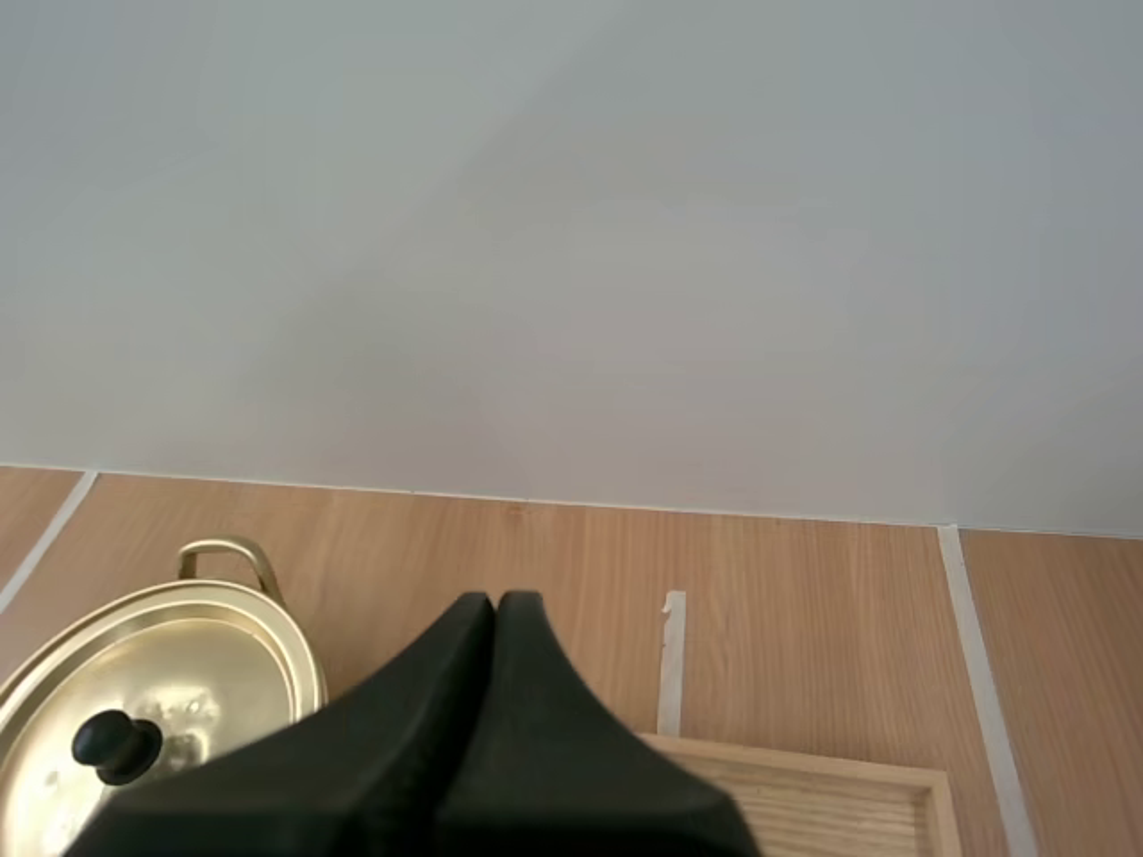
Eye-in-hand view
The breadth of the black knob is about 34mm.
